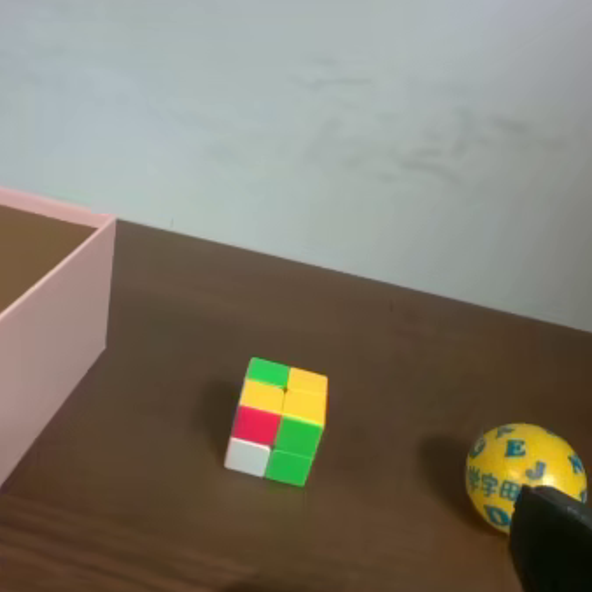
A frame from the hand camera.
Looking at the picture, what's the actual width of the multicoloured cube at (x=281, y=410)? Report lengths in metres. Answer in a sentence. Edge to edge, the multicoloured cube at (x=281, y=410) spans 0.049 m.
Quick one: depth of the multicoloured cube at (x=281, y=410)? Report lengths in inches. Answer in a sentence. From the lens, the multicoloured cube at (x=281, y=410) is about 12.5 in away.
